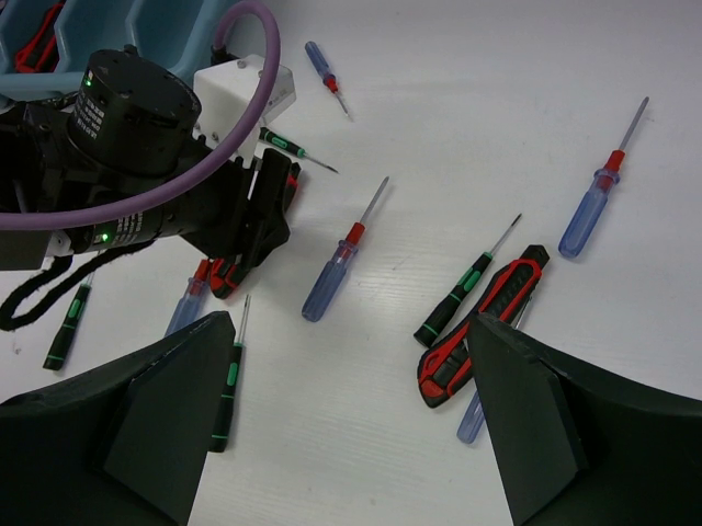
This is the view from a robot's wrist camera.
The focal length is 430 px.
- Along the viewing direction, how far away is the blue-handled thin screwdriver near (329, 281) (centimetres)? Reply in plain English.
- From where the picture was taken, the blue-handled thin screwdriver near (329, 281) is about 39.8 cm away.
- does the spot at pixel (440, 503) exceed 10 cm in distance from the camera
(Y/N)
- Y.
- Estimate how far from the lens the spot at pixel (320, 81) is. In centimetres, please. Reply in plain English.
- The camera is separated from the spot at pixel (320, 81) by 50.0 cm.
